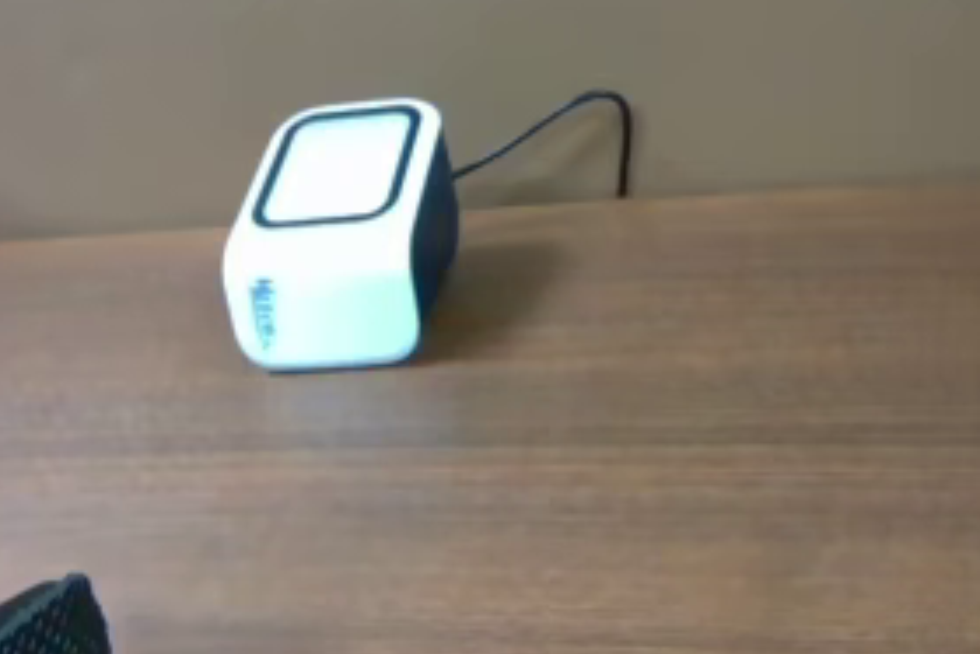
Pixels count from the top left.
The white barcode scanner at [348, 229] — how wide is it in reality?
a) 2.8 inches
b) 2.0 inches
c) 4.1 inches
-> c
